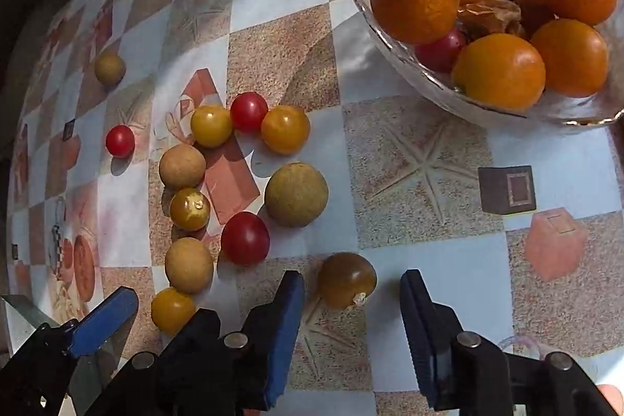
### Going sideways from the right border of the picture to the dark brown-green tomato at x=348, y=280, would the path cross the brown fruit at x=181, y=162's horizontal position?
No

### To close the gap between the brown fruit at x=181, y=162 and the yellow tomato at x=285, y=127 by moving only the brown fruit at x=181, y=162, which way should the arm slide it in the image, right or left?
Right

